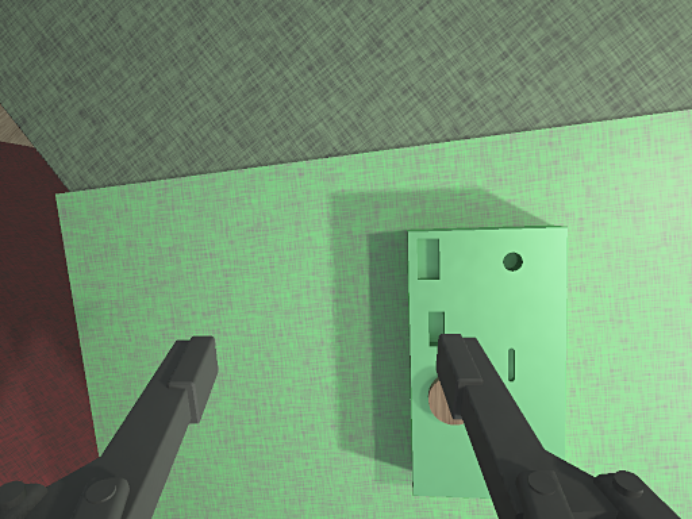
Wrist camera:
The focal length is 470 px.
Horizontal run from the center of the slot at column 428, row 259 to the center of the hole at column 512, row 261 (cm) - 5.5 cm
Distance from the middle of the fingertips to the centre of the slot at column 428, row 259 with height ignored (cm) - 3.7 cm
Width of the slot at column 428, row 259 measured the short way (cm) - 1.5 cm
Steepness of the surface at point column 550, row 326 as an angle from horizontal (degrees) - 0°
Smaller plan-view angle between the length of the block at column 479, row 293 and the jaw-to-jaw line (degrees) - 88°
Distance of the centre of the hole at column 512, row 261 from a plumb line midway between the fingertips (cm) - 9.2 cm
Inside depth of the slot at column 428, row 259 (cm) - 0.9 cm
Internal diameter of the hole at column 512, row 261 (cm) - 1.3 cm
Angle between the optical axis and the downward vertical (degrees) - 9°
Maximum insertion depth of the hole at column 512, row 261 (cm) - 1.6 cm
